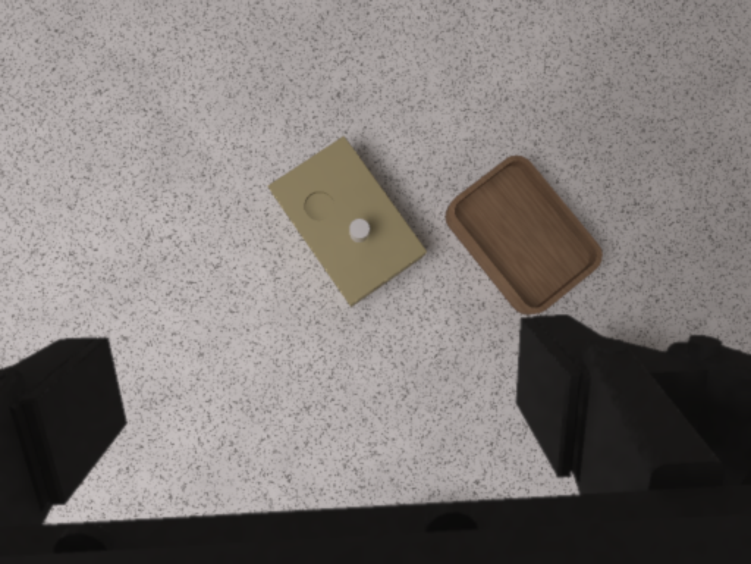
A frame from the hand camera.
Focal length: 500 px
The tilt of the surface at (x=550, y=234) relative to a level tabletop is 0 degrees.
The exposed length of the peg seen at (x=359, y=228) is 0.6 inches.
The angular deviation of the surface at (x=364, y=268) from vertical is 90 degrees.
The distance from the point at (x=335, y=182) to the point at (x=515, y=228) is 5.6 inches.
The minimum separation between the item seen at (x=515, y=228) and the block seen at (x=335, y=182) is 1.2 inches.
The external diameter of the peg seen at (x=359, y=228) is 0.5 inches.
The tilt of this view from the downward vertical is 7 degrees.
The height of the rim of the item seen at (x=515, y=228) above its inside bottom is 0.5 inches.
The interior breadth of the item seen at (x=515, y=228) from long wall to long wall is 2.7 inches.
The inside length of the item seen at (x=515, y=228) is 3.9 inches.
